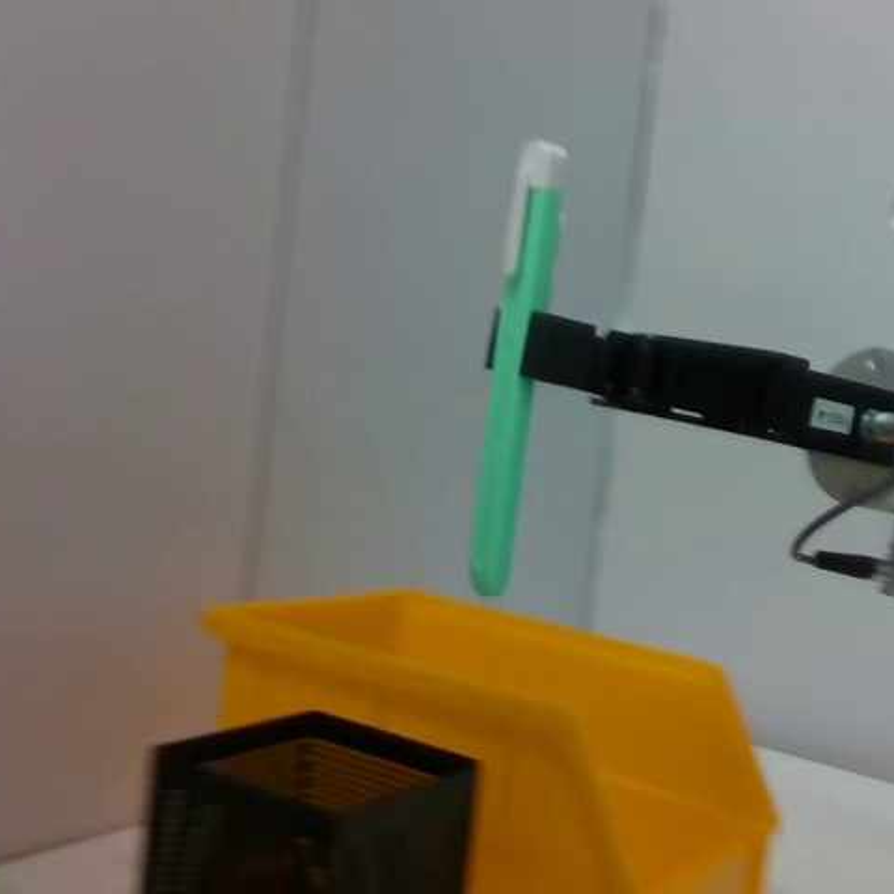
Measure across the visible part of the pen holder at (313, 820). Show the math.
Real size ≈ 9.4 cm
Opposite edges: (149, 802), (474, 802)
Size in the image = 474 − 149 = 325 px
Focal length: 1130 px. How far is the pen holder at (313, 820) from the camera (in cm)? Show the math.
Depth = focal length × real size ÷ size in the image = 1130 × 9.4 ÷ 325 = 32.7 cm
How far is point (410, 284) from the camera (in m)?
0.684
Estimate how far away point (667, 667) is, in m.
0.519
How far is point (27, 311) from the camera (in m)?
0.472
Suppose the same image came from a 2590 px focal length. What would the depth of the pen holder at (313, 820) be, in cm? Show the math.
Depth = focal length × real size ÷ size in the image = 2590 × 9.4 ÷ 325 = 74.9 cm
